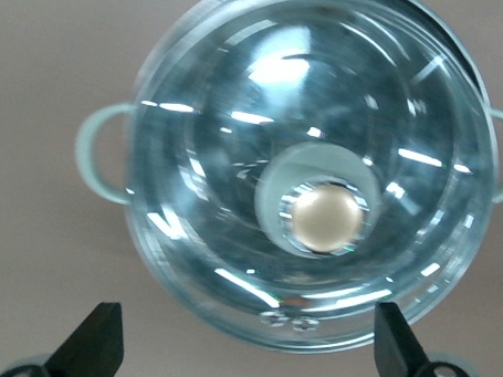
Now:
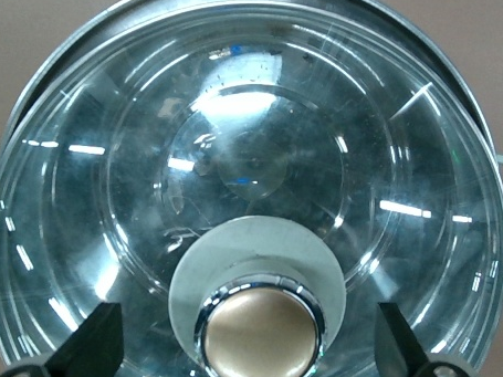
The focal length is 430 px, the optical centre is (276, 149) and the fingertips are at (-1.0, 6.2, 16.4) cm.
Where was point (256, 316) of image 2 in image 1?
[324, 203]
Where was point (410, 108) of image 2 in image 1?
[428, 76]
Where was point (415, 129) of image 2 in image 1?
[430, 92]
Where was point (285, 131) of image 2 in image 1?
[328, 90]
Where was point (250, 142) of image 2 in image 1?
[301, 98]
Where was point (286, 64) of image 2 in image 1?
[331, 38]
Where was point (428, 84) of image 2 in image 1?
[441, 55]
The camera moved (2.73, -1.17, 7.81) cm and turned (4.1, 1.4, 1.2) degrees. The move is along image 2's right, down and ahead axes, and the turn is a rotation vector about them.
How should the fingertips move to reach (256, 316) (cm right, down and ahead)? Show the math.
Match in image 1: (324, 203)
Lens distortion: small
With the camera's turn undone = (324, 203) rotated by (-4.1, -1.4, -1.2) degrees = (315, 233)
Disparity in y = 233 − 316 = -83 px
Pixels from centre = 233 − 149 = 84 px
Depth = (focal length × move down − pixels from centre × move ahead) / disparity = (430 × (-1.17) − 84 × 7.81) / (-83) = (-503.1 − 656.04) / (-83) = -1159.14 / (-83) = 14.0 cm
Right of the camera = (x − centre x) × depth / focal length = (256 − 276) × 14.0 / 430 = -0.7 cm
Down from the camera = (y − centre y) × depth / focal length = (316 − 149) × 14.0 / 430 = 5.4 cm
Offset = (right, down, depth) − fingertips = (-0.7, 5.4, 14.0) − (-1.0, 6.2, 16.4) = (0.3, -0.8, -2.4) cm
Between the fingers? yes
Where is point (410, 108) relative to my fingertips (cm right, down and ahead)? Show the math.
Match in image 1: (428, 76)
Lens distortion: small
With the camera's turn undone = (428, 76) rotated by (-4.1, -1.4, -1.2) degrees = (414, 105)
Disparity in x = 414 − 410 = 4 px, too small to triangulate
Depth ≈ 19.5 cm
Right of the camera = (x − centre x) × depth / focal length = (410 − 276) × 19.5 / 430 = 6.1 cm
Down from the camera = (y − centre y) × depth / focal length = (108 − 149) × 19.5 / 430 = -1.9 cm
Offset = (right, down, depth) − fingertips = (6.1, -1.9, 19.5) − (-1.0, 6.2, 16.4) = (7.1, -8.1, 3.1) cm
Between the fingers? no
